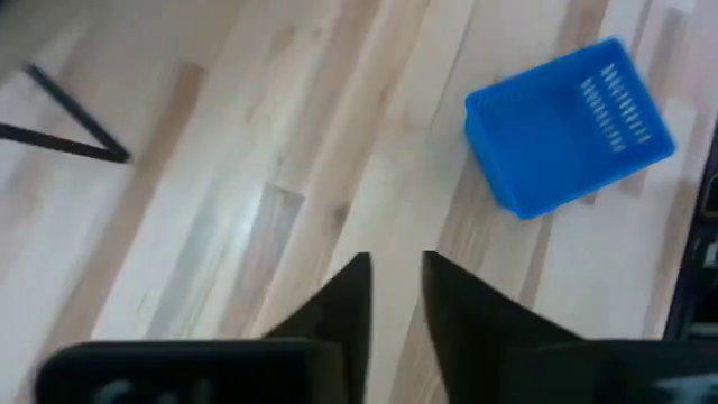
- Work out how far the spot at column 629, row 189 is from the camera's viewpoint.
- 14.4 inches.
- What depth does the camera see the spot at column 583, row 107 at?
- 14.4 inches.
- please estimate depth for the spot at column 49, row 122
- 13.5 inches.
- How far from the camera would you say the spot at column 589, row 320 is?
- 13.7 inches.
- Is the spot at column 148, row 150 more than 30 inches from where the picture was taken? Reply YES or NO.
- NO.
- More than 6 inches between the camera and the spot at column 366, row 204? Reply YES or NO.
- YES.
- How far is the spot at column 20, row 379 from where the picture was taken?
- 12.5 inches.
